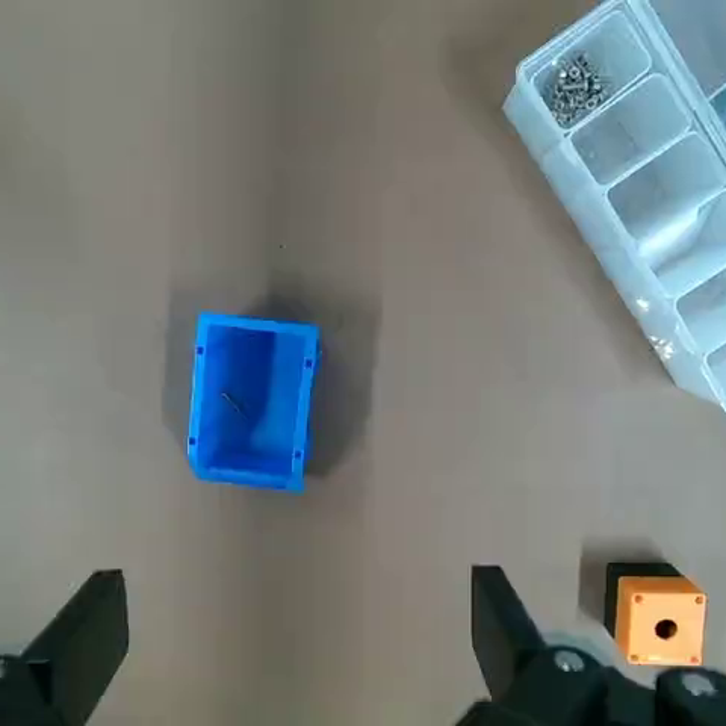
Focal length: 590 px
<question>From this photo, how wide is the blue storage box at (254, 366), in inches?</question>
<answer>4.3 inches</answer>
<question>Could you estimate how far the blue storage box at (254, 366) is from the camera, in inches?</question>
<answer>24.5 inches</answer>
